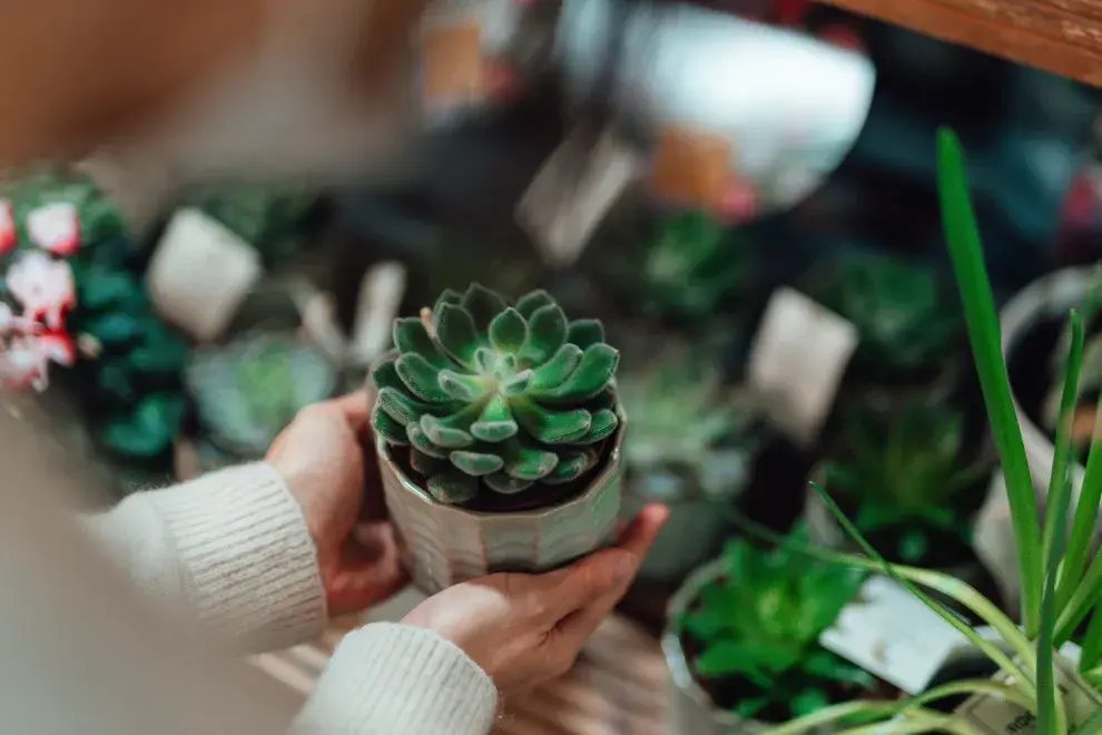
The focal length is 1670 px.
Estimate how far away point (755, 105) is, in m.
1.046
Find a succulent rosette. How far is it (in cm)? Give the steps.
Location: (497, 395)
Edge pixels: (376, 400), (615, 391)
Size in pixels = √((615 − 376)² + (400 − 391)²) = 239 px
Actual size ≈ 8.9 cm
Distance from the camera = focal length × actual size / size in pixels = 1670 × 8.9 / 239 = 62.2 cm
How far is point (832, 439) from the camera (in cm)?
92.6
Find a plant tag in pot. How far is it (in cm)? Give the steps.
Location: (799, 362)
Edge pixels: (795, 441), (804, 295)
Size in pixels = √((804 − 795)² + (441 − 295)²) = 146 px
Actual size ≈ 8.0 cm
Distance from the camera = focal length × actual size / size in pixels = 1670 × 8.0 / 146 = 91.5 cm
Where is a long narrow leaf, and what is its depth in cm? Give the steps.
Location: (991, 369)
Edge pixels: (942, 128), (1035, 631)
Size in pixels = √((1035 − 942)² + (631 − 128)²) = 512 px
Actual size ≈ 18.5 cm
Distance from the camera = focal length × actual size / size in pixels = 1670 × 18.5 / 512 = 60.3 cm
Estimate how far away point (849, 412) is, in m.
0.893
